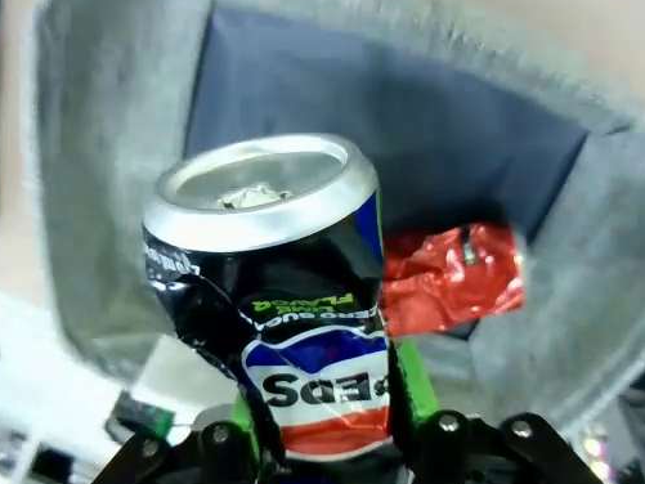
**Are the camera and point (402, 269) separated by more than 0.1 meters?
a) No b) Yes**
b

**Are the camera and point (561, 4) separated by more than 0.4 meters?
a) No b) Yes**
a

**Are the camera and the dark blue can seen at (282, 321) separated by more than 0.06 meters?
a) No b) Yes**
b

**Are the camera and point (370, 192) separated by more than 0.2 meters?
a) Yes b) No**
b

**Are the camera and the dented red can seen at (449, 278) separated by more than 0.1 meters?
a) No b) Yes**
b

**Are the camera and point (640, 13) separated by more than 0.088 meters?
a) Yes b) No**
a

